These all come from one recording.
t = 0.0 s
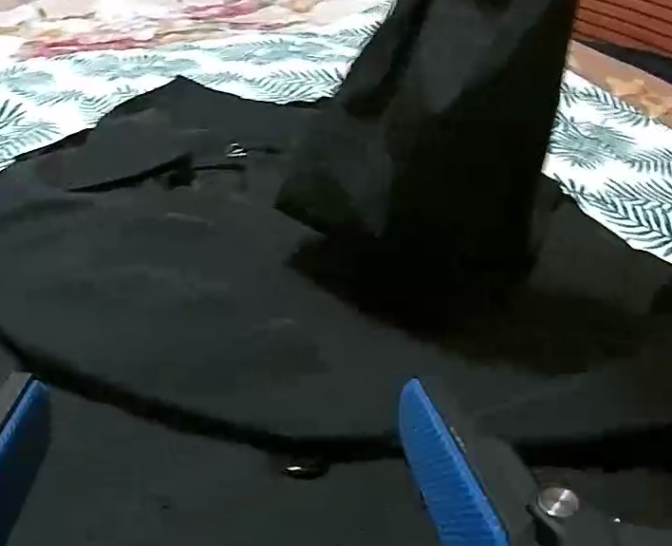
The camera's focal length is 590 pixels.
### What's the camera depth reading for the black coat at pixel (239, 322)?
0.292 meters

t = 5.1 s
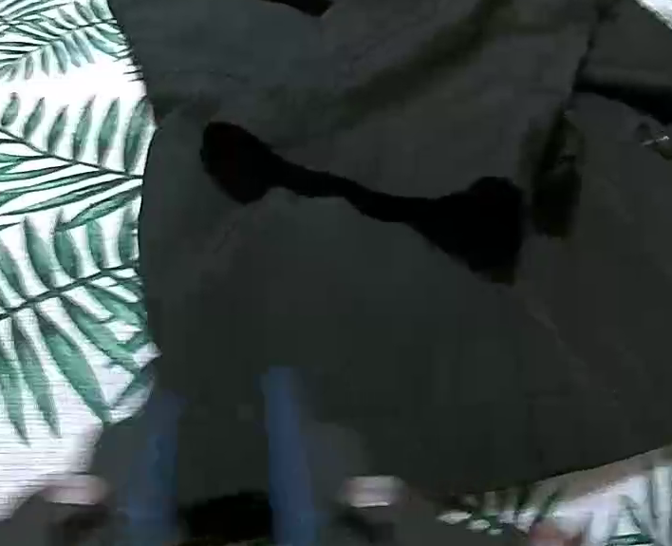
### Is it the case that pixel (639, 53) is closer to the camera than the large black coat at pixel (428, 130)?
Nope

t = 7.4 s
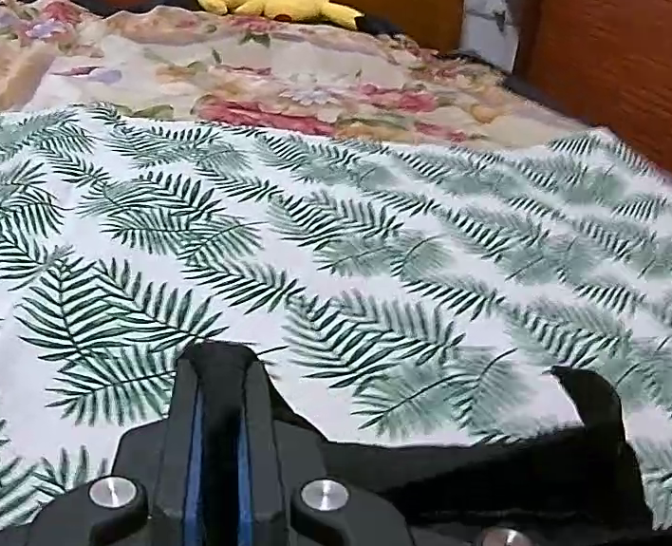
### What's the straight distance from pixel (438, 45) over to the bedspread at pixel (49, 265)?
1.684 meters

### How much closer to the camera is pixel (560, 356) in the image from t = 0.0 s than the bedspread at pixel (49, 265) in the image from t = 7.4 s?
0.161 meters

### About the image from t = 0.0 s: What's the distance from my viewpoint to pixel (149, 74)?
0.715 meters

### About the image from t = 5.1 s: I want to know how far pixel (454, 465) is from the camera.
0.124 meters

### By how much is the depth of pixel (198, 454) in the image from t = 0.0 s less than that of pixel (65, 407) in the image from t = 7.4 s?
0.110 meters

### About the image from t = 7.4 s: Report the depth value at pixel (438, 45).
1.836 meters

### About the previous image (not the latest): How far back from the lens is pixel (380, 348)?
0.132 meters

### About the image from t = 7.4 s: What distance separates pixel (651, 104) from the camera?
1.193 meters

